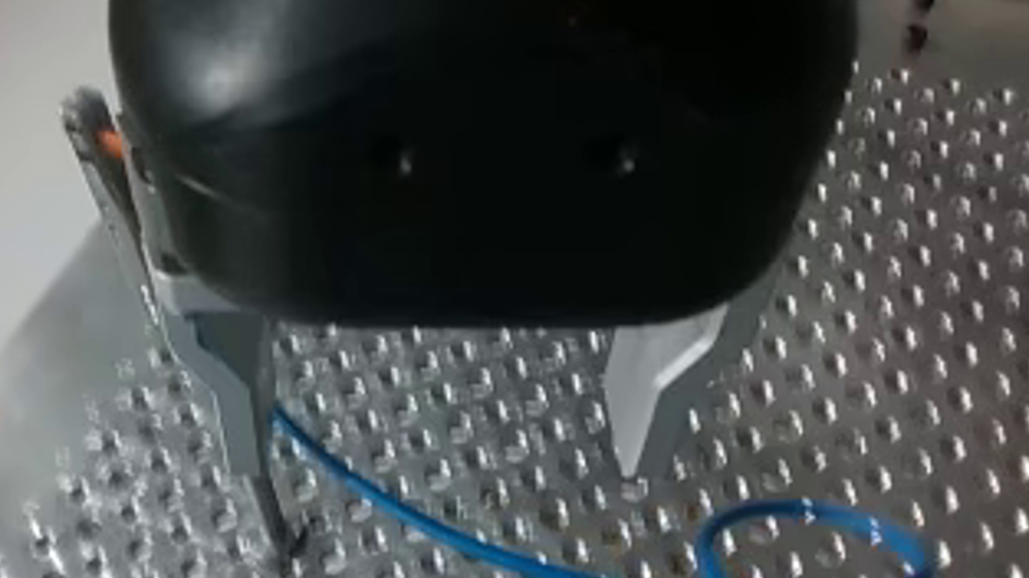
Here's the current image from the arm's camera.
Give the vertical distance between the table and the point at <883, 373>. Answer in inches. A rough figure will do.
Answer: ~0 inches.
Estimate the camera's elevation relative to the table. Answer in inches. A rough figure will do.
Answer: ~11 inches.
